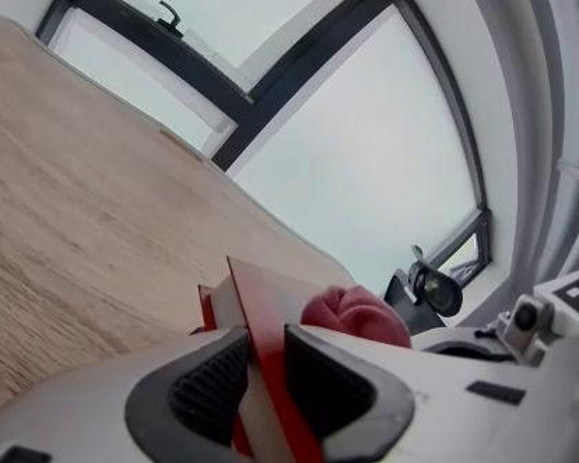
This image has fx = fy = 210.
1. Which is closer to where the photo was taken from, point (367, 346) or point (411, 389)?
point (411, 389)
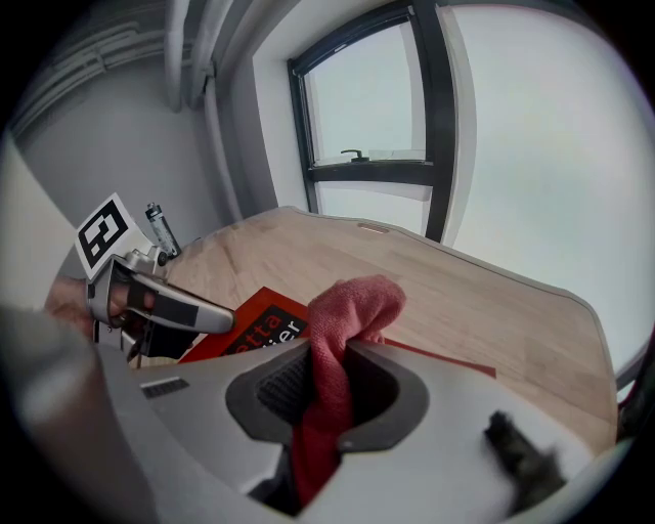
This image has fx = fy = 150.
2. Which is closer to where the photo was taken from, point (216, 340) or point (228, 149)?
point (216, 340)
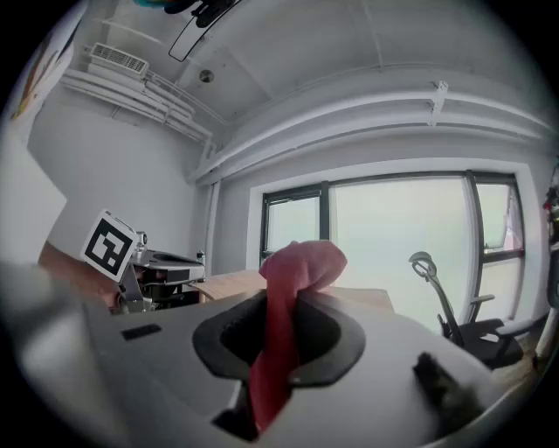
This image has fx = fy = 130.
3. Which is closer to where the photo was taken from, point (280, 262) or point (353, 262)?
point (280, 262)
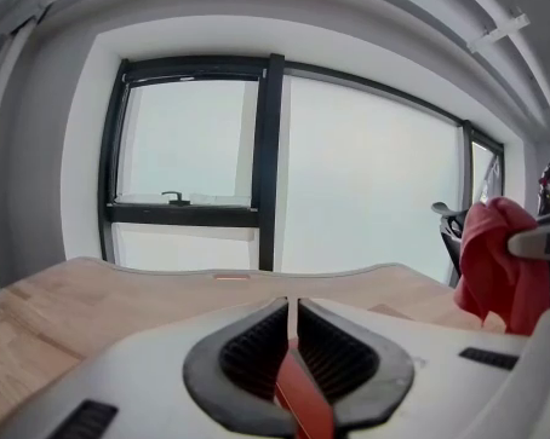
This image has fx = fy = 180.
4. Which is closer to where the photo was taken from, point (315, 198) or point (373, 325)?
point (373, 325)
